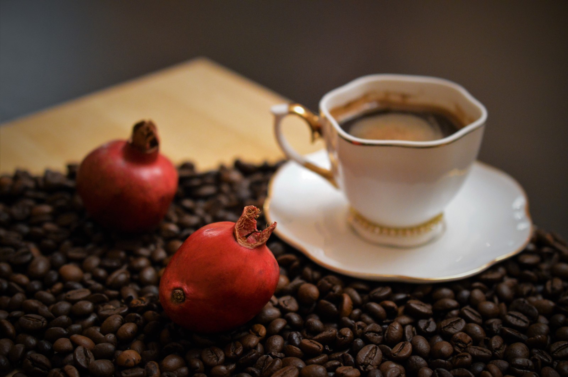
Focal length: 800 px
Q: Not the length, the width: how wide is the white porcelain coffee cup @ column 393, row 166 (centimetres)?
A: roughly 7.6 centimetres
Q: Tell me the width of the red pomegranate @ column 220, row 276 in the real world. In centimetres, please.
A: roughly 5.3 centimetres
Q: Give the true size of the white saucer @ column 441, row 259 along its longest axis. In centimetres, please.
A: Maybe 12.3 centimetres.
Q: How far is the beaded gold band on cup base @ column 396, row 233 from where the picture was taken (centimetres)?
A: Roughly 36.8 centimetres from the viewpoint.
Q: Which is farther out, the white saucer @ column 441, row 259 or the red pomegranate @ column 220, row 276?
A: The white saucer is further away.
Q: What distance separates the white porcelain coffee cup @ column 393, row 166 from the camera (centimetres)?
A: The camera is 33.8 centimetres from the white porcelain coffee cup @ column 393, row 166.
